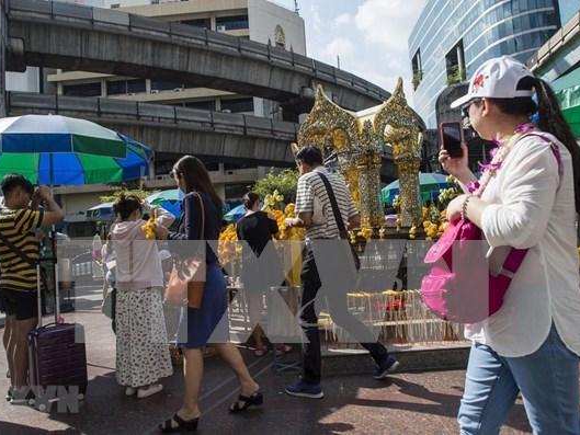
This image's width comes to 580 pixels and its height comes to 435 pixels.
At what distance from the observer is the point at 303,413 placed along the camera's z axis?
3909 mm

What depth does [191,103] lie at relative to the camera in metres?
45.5

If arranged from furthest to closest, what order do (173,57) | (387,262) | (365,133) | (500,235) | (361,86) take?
(361,86)
(173,57)
(365,133)
(387,262)
(500,235)

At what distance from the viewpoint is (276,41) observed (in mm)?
48358

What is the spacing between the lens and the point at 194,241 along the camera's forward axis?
3.57 meters

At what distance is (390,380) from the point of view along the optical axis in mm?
4620

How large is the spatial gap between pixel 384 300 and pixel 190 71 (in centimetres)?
1540

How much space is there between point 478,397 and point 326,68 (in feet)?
71.0

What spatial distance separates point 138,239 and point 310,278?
5.59 ft

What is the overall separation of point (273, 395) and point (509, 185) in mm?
3258

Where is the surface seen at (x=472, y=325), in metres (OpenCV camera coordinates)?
(0.70, 0.42, 1.99)

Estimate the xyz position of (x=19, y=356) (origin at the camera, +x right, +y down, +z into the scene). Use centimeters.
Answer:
(-236, 121, 439)

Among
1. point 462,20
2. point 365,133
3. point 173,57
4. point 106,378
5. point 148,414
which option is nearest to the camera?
point 148,414

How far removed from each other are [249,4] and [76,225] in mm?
25008

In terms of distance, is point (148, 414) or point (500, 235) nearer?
point (500, 235)

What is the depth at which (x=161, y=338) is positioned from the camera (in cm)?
485

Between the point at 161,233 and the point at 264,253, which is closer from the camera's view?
the point at 161,233

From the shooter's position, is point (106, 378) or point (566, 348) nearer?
point (566, 348)

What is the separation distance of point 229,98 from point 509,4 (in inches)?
1254

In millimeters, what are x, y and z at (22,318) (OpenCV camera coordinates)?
(-2317, 873, 4367)

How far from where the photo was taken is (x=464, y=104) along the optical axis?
6.68ft

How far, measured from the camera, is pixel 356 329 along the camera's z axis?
171 inches

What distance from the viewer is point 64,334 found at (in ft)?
14.0
